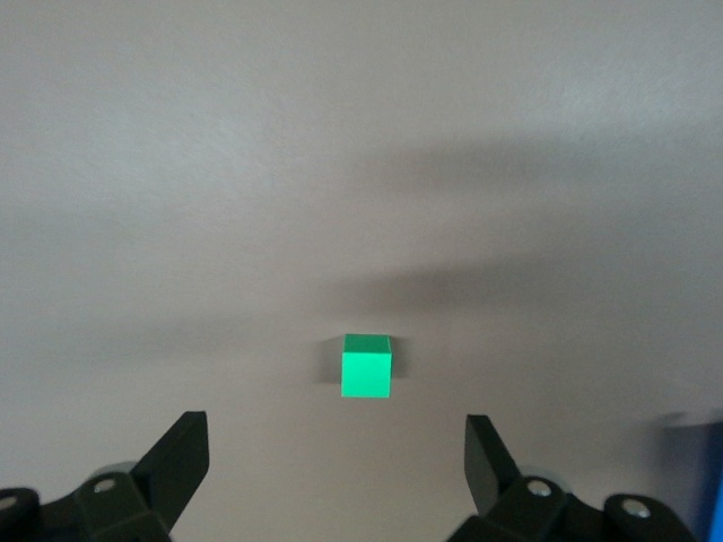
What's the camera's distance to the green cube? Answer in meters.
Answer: 0.308
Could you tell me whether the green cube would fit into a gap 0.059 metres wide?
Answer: Yes
